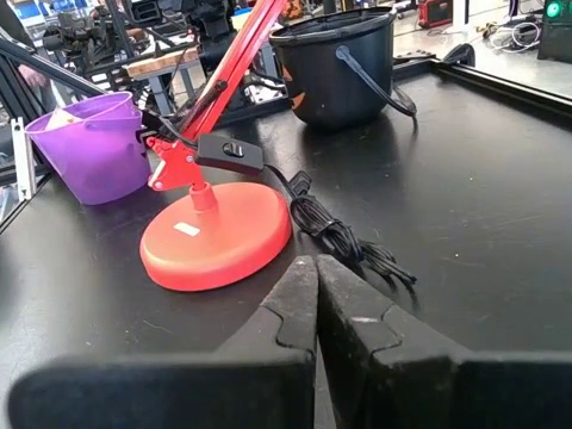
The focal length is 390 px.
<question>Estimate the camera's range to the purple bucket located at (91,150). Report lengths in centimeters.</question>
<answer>47.7 centimeters.</answer>
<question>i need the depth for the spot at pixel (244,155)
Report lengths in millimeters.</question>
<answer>330 millimeters.</answer>
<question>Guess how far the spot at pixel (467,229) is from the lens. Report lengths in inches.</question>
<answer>12.6 inches.</answer>
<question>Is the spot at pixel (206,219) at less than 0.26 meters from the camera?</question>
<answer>No.</answer>
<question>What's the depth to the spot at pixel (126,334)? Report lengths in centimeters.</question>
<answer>29.9 centimeters.</answer>
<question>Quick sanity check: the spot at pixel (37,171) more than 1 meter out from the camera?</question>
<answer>No.</answer>
